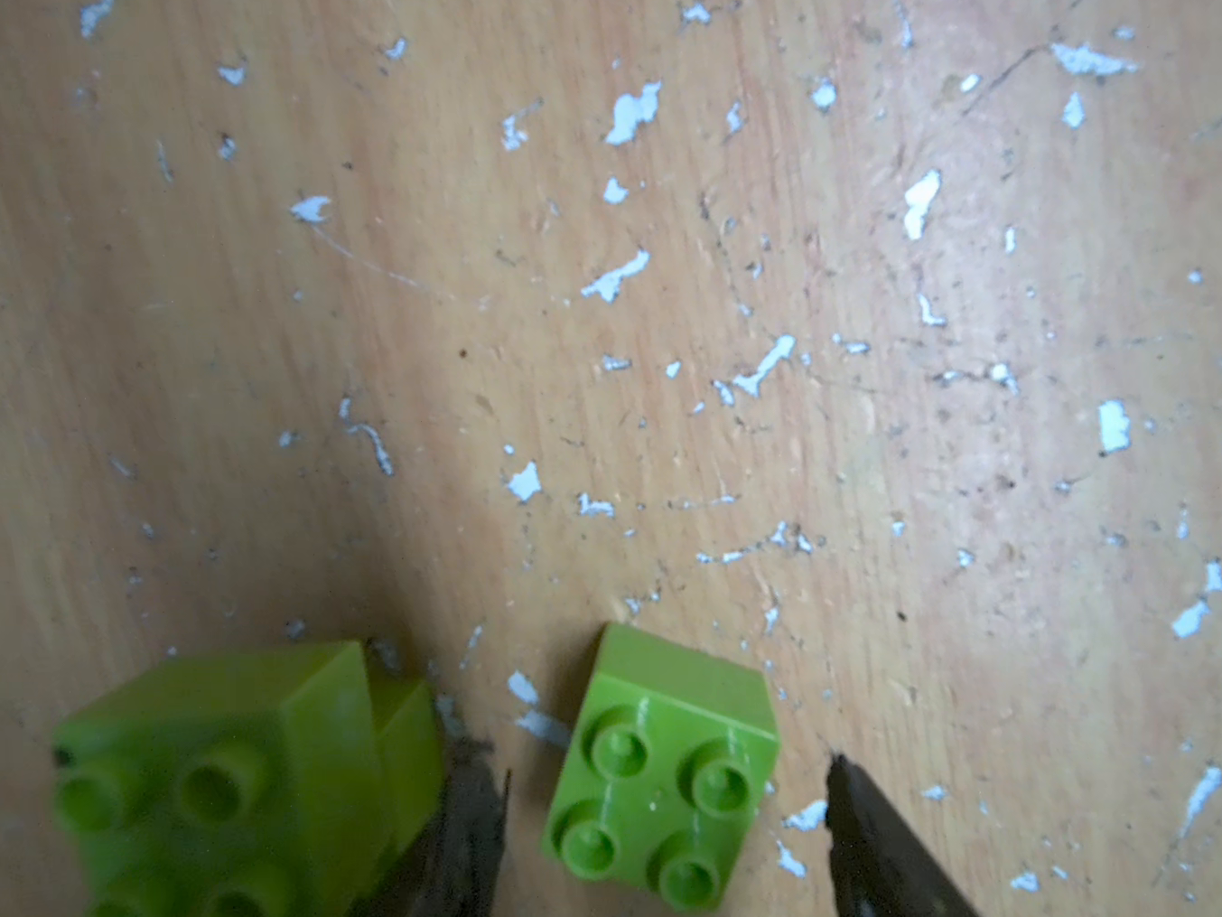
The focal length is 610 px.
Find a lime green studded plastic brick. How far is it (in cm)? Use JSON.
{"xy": [669, 762], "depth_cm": 9.5}
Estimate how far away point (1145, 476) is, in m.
0.106
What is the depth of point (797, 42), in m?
0.098
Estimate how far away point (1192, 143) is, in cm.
9.9
